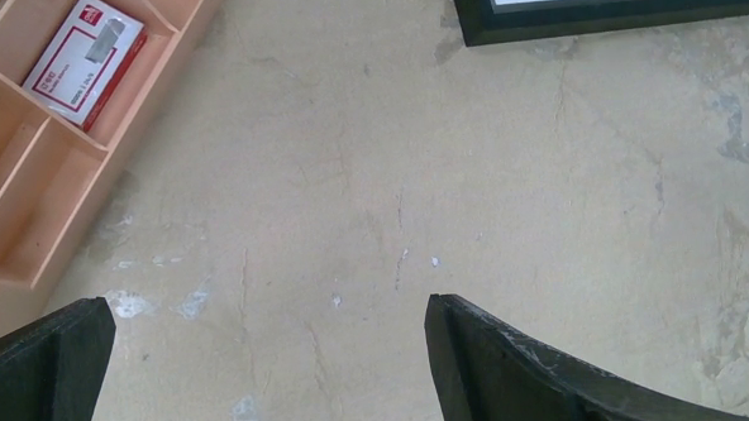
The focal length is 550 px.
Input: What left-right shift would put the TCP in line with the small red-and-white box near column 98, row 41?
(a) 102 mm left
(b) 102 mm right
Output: (a)
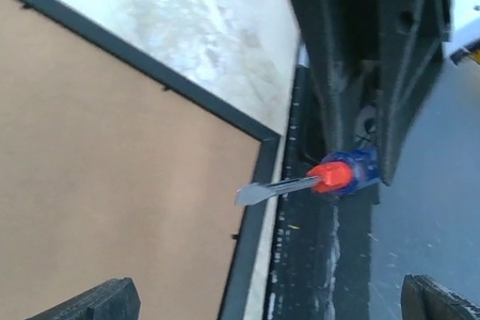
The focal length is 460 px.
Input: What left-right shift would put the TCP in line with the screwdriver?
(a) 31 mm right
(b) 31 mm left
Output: (a)
